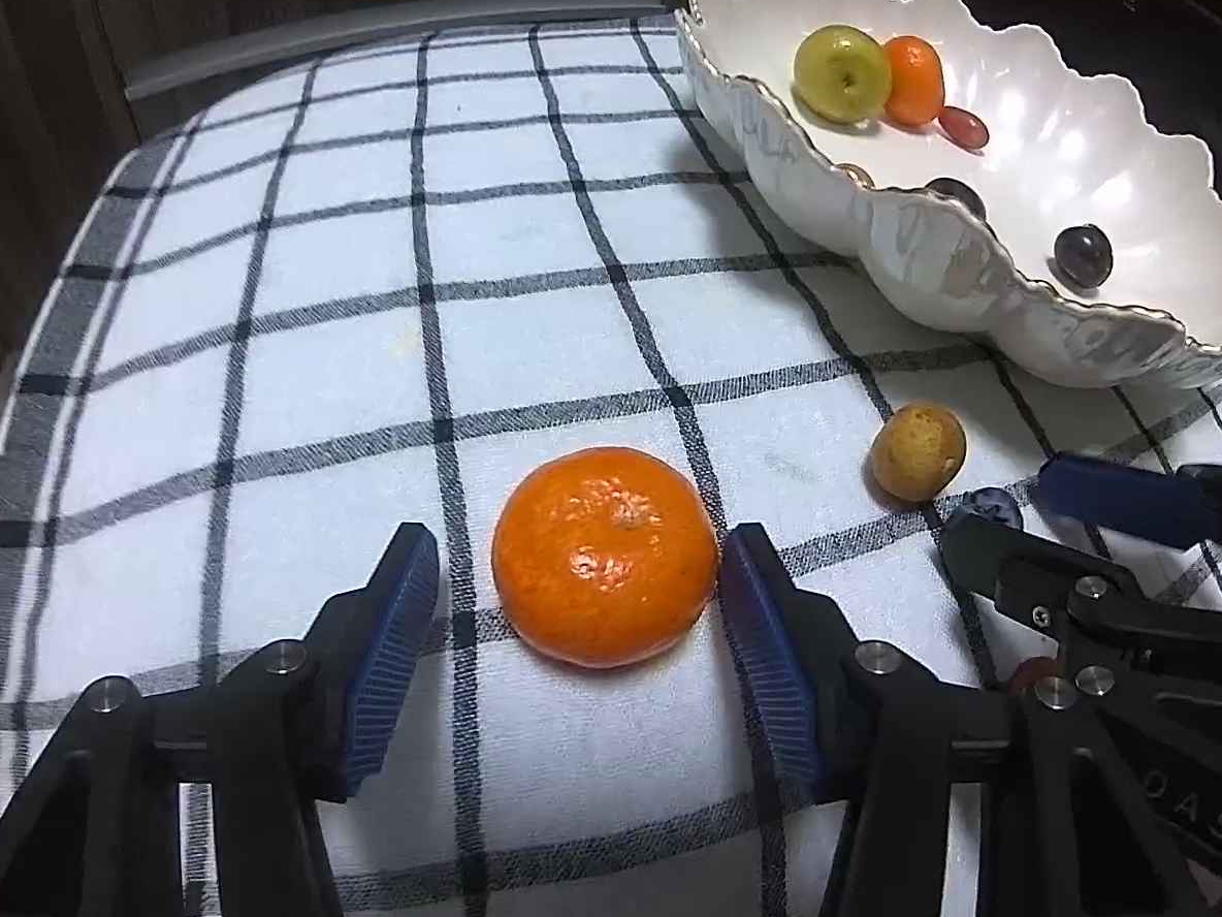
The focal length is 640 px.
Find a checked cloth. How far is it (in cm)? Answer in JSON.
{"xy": [340, 334], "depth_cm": 17.8}
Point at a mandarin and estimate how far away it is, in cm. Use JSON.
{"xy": [605, 558], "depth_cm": 10.6}
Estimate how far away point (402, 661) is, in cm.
9.0
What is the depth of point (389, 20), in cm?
53.3
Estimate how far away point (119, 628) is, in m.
0.115
